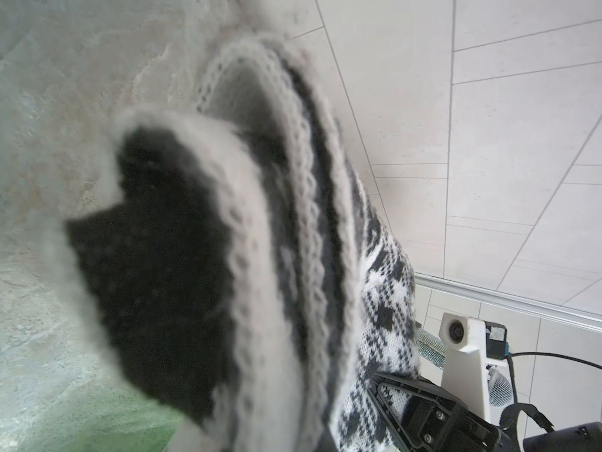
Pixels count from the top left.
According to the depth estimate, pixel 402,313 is 0.272 m from the camera.
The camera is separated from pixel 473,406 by 0.245 m.
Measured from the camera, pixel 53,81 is 0.157 m away.
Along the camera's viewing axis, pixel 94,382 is 0.197 m out.
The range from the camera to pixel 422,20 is 0.259 m.
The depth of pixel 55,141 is 0.161 m.
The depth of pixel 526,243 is 0.510 m.
